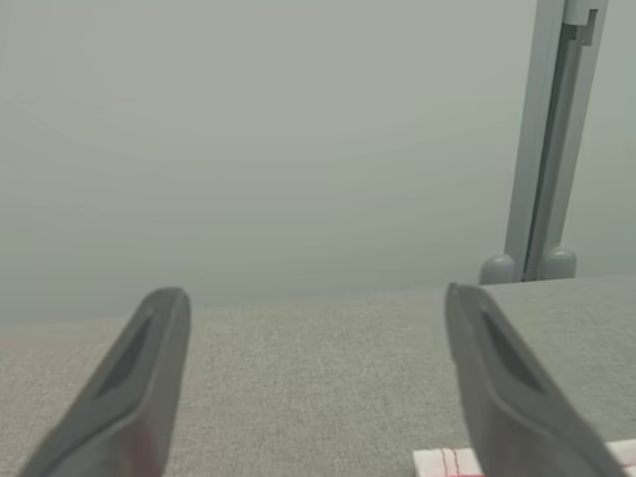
the spot at pixel (244, 294) distance to camera	0.716 m.
the spot at pixel (547, 442) distance to camera	0.074 m.
the spot at pixel (99, 133) distance to camera	0.619 m.
the spot at pixel (427, 104) distance to camera	0.653 m.
